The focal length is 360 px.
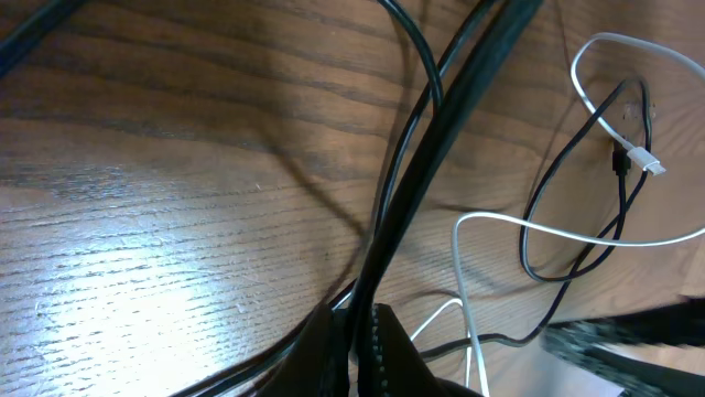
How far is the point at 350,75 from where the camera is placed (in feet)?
0.486

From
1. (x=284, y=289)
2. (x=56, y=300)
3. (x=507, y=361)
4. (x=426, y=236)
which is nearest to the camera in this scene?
(x=56, y=300)

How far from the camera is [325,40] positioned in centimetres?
13.7

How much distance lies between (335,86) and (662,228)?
56.6 cm

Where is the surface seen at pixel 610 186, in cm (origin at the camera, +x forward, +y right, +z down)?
(34.6, 25.0, -1.1)

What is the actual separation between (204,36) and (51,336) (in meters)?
0.108

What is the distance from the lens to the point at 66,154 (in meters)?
0.102

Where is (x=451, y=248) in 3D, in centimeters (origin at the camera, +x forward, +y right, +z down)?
(22.4, 6.0, 3.1)

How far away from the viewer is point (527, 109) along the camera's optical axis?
9.01 inches

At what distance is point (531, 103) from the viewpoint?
0.229 metres

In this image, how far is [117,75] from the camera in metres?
0.104

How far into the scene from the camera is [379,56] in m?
0.153

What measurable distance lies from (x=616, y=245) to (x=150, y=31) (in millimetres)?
465

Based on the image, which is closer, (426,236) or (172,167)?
(172,167)

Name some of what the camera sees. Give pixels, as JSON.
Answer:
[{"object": "black cable", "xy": [442, 143]}]

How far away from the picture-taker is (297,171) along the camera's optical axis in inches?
5.79

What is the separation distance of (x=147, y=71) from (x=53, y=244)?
0.195 feet

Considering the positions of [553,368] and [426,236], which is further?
[553,368]
